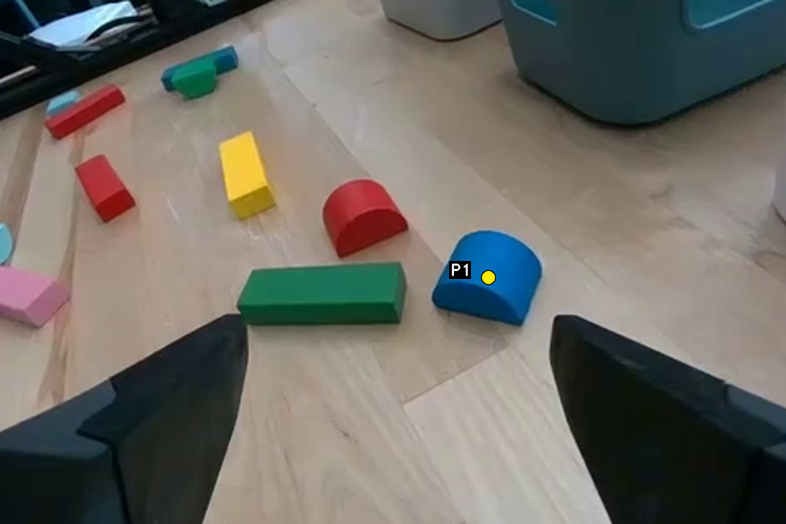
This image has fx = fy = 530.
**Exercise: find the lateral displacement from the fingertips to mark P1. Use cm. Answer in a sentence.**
In the left-right direction, mark P1 is displaced from the claw by 4.3 cm to the right.

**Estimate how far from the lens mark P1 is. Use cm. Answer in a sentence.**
From the viewpoint of this photo, mark P1 is 20.3 cm away.

